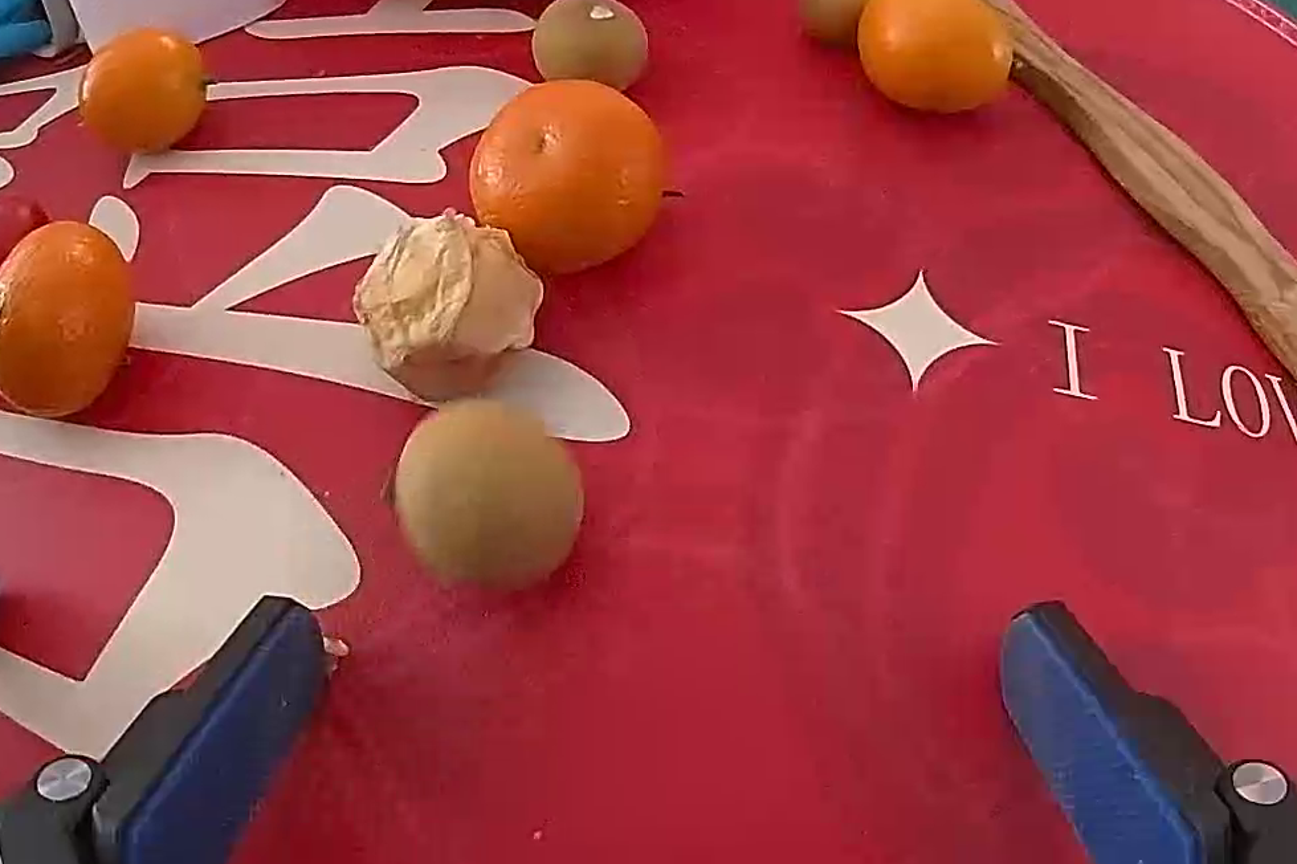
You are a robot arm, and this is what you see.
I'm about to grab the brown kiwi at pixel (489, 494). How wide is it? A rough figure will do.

Approximately 3 centimeters.

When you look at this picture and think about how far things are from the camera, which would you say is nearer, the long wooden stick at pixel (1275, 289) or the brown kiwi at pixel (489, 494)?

I'd say the brown kiwi.

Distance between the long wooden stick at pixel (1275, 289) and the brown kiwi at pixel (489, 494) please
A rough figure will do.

It's about 17 centimeters.

